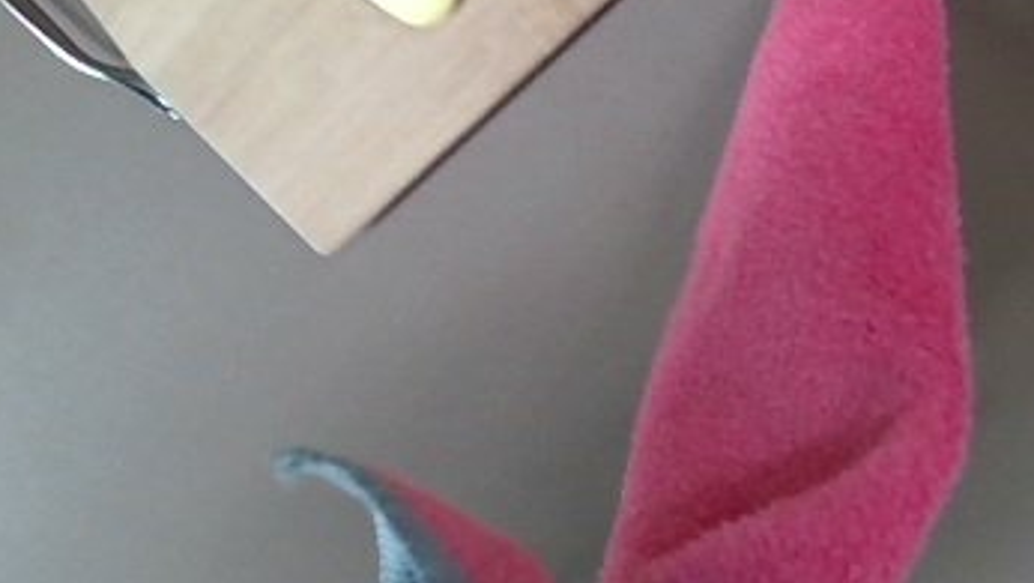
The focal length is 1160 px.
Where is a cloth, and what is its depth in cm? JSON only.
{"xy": [817, 342], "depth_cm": 19.6}
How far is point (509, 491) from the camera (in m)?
0.383
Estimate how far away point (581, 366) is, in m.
0.355
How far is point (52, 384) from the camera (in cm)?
41.2
